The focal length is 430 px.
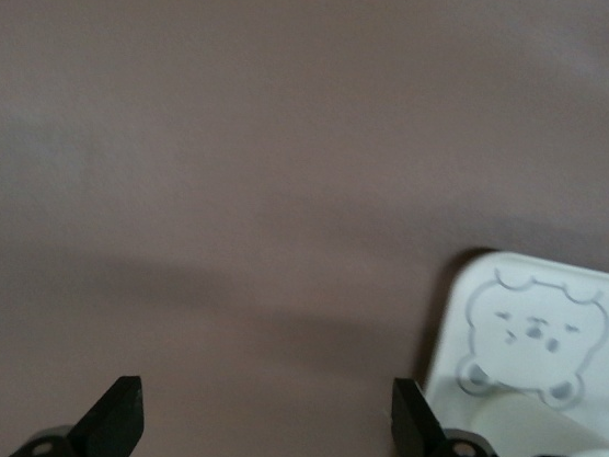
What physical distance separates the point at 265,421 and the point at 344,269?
0.12 metres

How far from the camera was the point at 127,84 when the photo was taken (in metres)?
0.26

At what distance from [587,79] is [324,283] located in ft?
0.72

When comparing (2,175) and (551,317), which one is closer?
(2,175)

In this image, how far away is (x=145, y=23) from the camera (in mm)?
260

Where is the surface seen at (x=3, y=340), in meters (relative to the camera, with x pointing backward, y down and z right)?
(-0.269, 0.073, -0.197)

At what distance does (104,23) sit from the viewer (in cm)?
25.8

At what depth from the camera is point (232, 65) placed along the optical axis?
0.875ft

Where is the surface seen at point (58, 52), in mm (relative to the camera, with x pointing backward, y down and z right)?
(-258, -108, -151)

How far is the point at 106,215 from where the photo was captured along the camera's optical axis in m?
0.27

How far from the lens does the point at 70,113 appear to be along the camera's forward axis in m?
0.26

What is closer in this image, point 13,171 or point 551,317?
point 13,171

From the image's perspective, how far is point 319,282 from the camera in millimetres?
283

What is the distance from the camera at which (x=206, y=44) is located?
0.26 m

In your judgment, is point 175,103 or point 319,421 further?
point 319,421

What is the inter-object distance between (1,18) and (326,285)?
0.26 metres

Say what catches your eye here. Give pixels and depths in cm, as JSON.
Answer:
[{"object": "tray", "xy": [531, 334], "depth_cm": 29.4}]

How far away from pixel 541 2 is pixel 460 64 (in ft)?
0.21
